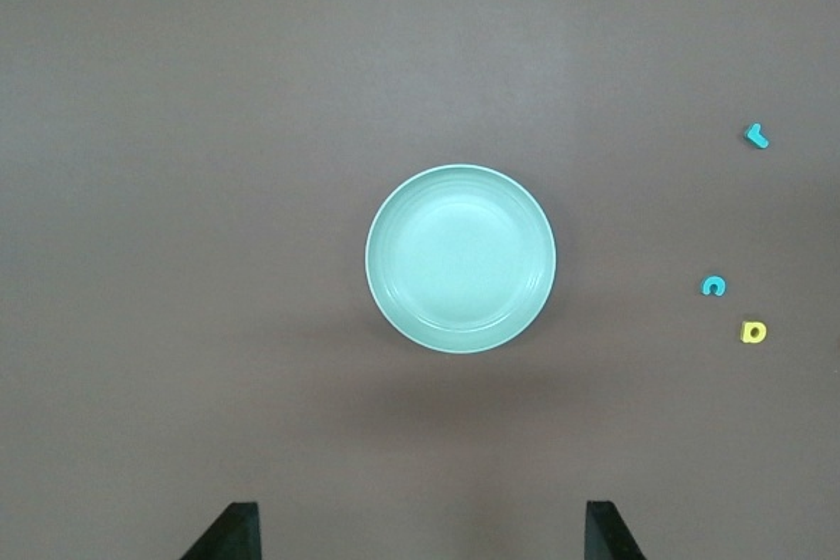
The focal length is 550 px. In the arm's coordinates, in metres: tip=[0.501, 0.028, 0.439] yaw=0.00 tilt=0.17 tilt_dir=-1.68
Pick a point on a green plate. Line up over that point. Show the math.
Green plate: at (461, 259)
Where the gripper would land: (456, 259)
Gap right in the picture ≈ 0.006 m
Gap up in the picture ≈ 0.000 m
Picture right, in the arm's axes = (cos(yaw), sin(yaw)) = (cos(0.00), sin(0.00)) = (1.000, 0.000)
Picture up, in the arm's axes = (-sin(yaw), cos(yaw)) = (0.000, 1.000)
Move = gap right · picture right + gap up · picture up = 0.006 · (1.000, 0.000) + 0.000 · (0.000, 1.000) = (0.006, 0.000) m
Target = tip + move = (0.501, 0.028) + (0.006, 0.000) = (0.507, 0.028) m
Distance to move = √(0.006² + 0.000²) = 0.006 m
Lined up already (within 0.02 m)? 0.006 < 0.02, so yes
